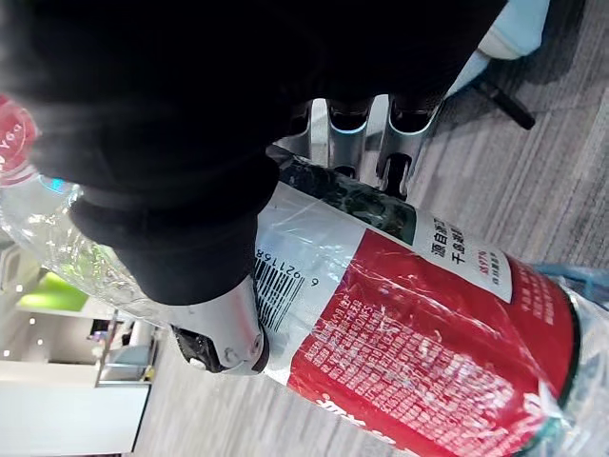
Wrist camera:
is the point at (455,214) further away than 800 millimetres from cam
Nope.

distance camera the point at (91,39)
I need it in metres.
About 0.038 metres.

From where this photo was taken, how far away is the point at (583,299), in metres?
About 0.088 metres.

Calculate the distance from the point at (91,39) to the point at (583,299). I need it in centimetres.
About 13.5 centimetres.

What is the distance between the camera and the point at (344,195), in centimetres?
About 9.6 centimetres.

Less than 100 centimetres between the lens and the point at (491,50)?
Yep.

